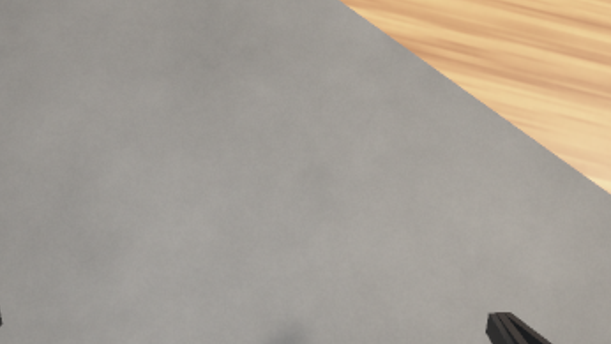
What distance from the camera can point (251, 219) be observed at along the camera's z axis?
17.7 cm

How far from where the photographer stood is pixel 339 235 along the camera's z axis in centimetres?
17.8

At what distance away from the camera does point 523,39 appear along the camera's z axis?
20.5cm

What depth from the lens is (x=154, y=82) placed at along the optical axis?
0.188 meters

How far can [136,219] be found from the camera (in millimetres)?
174

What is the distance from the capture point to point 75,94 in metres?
0.185

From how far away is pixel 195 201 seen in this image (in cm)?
17.7

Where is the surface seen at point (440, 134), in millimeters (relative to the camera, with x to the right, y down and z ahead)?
(49, -13, 191)

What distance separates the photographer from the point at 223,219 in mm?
176

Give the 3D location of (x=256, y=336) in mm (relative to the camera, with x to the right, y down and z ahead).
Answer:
(-16, 53, 167)

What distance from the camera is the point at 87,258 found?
16.9 centimetres
